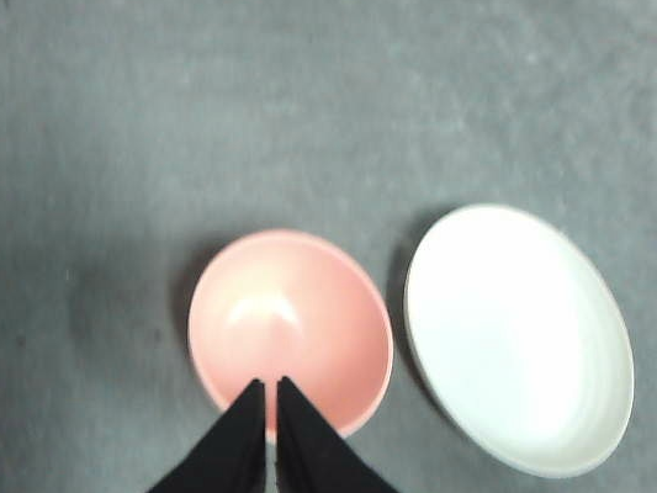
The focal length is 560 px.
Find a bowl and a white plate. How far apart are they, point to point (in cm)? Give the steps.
Bowl: pixel (282, 303), depth ≈ 36.3 cm
White plate: pixel (518, 333), depth ≈ 43.1 cm
Offset across the image ≈ 18.4 cm
Depth offset = 43.1 − 36.3 = 6.8 cm
Straight-line distance = √(offset across the image² + depth offset²) = √(18.4² + 6.8²) = 19.6 cm
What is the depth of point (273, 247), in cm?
33.1
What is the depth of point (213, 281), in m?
0.312
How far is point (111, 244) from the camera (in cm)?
34.7
